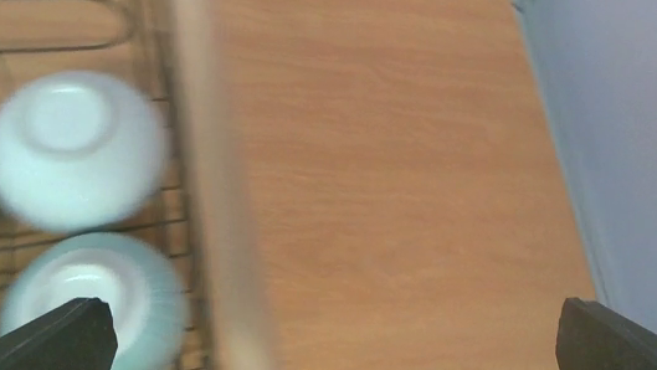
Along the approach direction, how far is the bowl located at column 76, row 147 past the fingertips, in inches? around 8.1 inches
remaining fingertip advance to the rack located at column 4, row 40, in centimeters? around 34.0 centimeters
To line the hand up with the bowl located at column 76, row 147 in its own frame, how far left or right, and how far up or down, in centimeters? 16.5 centimeters to the left, 5.7 centimeters down
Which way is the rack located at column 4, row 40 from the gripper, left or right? left
